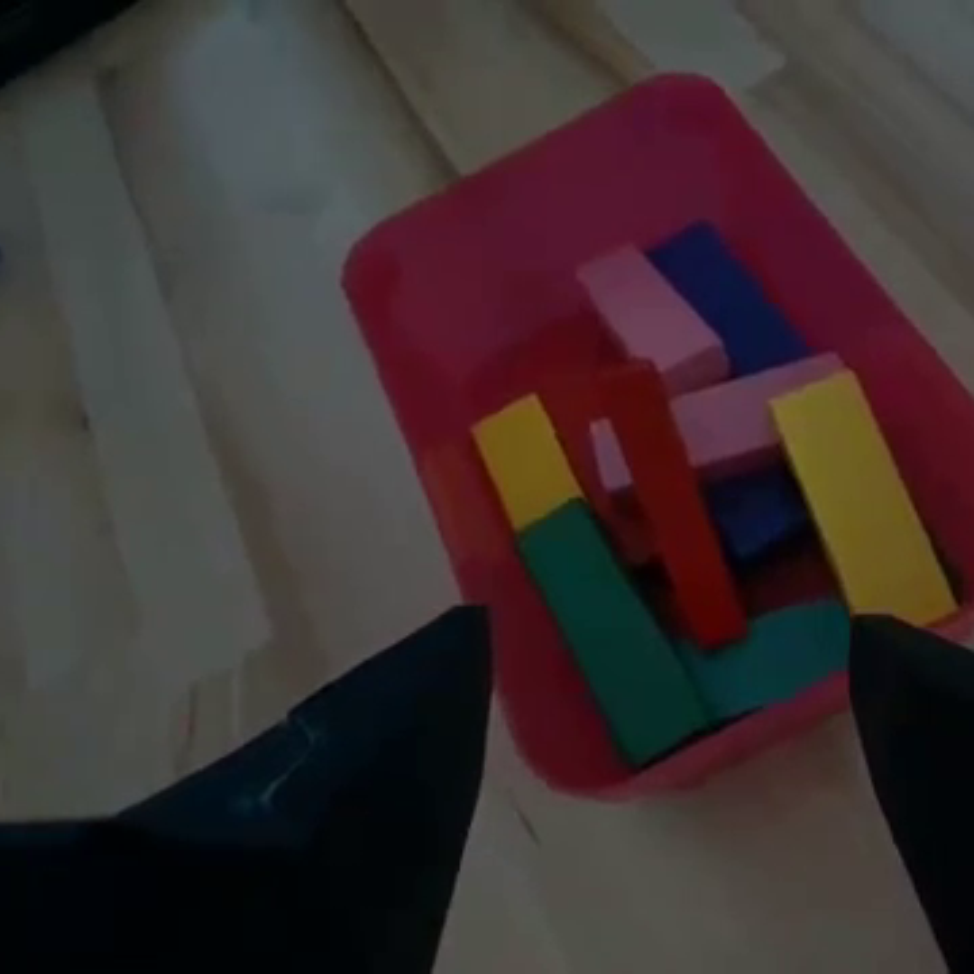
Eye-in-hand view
Pulling the red block near 634,396 toward the side edge of the photo it's closest to: left or right?
Answer:
right
If the camera had to dodge the red block near 634,396, which way should it dodge, right or left?
Answer:
left
